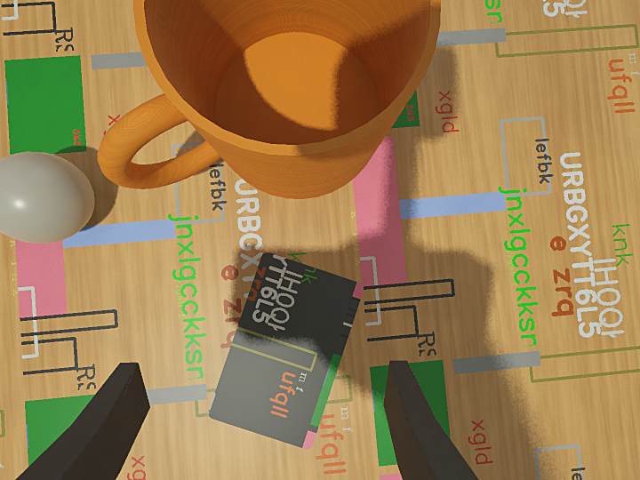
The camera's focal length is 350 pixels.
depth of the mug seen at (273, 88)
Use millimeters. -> Estimated at 176 mm.
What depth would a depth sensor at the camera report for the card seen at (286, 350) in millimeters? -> That's 175 mm.
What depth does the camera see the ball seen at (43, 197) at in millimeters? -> It's roughly 140 mm from the lens.
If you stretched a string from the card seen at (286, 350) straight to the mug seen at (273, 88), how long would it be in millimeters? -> Estimated: 131 mm.
